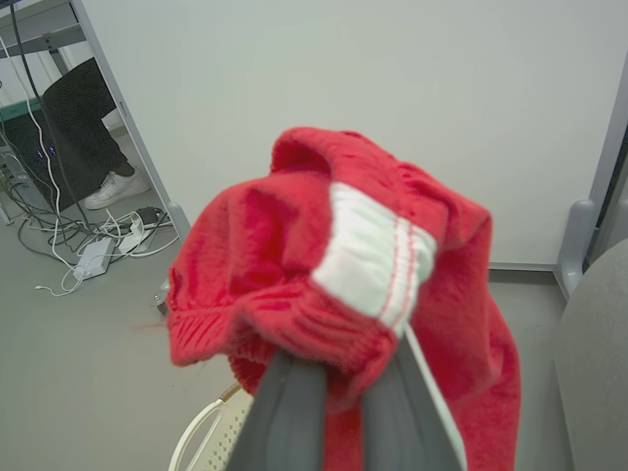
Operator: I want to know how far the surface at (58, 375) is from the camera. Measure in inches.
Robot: Approximately 31.3 inches
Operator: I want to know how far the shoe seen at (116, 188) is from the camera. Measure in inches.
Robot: Approximately 64.2 inches
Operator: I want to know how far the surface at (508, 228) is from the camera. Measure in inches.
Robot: Approximately 25.1 inches
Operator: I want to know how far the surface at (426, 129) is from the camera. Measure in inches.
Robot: Approximately 22.7 inches
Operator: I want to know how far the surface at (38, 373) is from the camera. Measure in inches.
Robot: Approximately 32.2 inches
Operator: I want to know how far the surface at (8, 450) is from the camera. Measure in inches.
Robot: Approximately 26.0 inches
